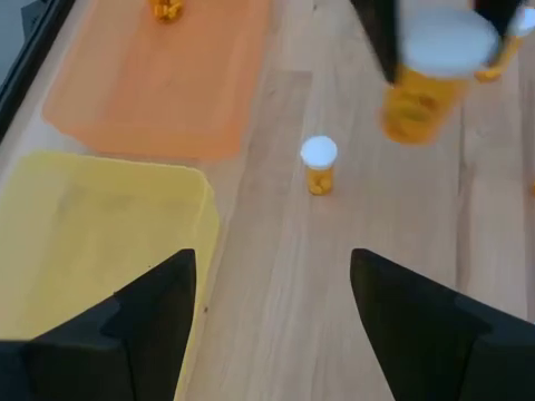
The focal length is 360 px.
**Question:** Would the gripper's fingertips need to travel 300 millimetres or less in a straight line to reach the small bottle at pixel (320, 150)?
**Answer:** yes

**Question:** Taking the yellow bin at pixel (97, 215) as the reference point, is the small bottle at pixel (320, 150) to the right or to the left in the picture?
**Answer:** right

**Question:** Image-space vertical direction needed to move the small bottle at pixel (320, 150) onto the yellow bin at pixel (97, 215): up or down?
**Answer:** down

